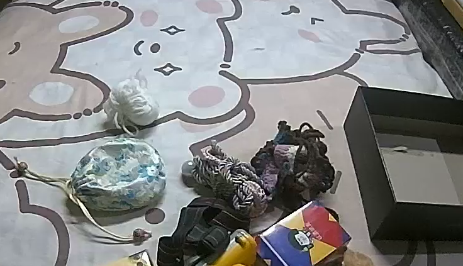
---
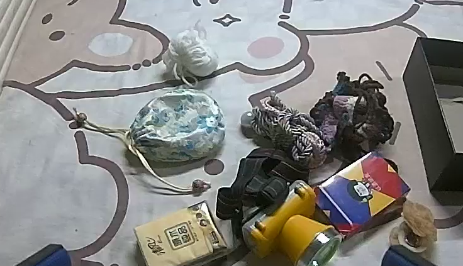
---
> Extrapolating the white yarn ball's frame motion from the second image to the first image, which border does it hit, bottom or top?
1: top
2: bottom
2
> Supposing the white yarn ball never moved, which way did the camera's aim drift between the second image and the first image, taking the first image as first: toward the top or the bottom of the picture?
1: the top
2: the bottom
2
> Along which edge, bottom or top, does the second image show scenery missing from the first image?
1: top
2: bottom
2
